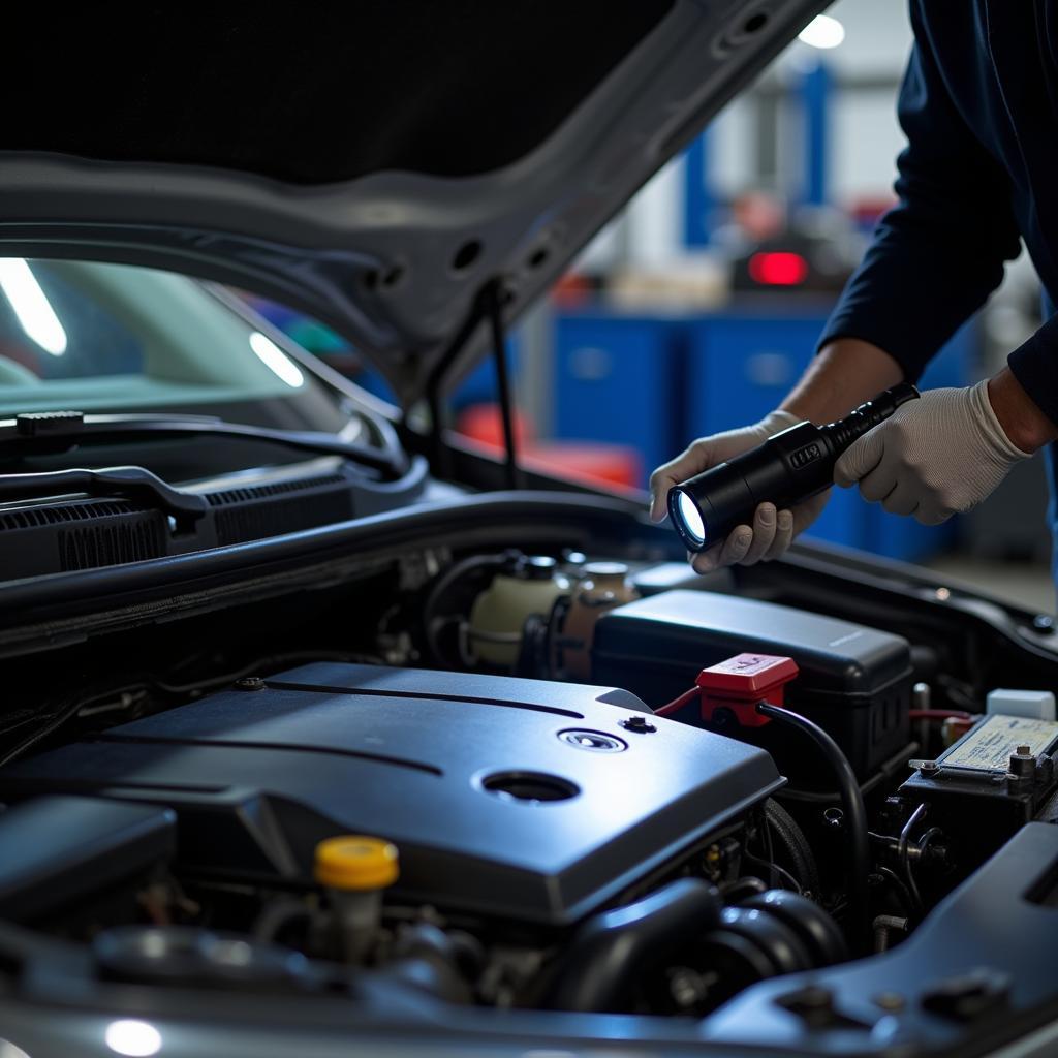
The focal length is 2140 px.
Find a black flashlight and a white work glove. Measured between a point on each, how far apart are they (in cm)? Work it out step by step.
Black flashlight: at (773, 473), depth ≈ 173.6 cm
White work glove: at (931, 455), depth ≈ 174.2 cm
Gap in the image plane ≈ 13.1 cm
Depth gap = 174.2 - 173.6 = 0.6 cm
Total distance = √(gap in the image plane² + depth gap²) = √(13.1² + 0.6²) = 13.1 cm
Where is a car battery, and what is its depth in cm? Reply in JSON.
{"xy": [739, 625], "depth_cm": 176.5}
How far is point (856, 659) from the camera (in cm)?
169.6
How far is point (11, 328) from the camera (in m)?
1.89
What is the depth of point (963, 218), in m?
2.04
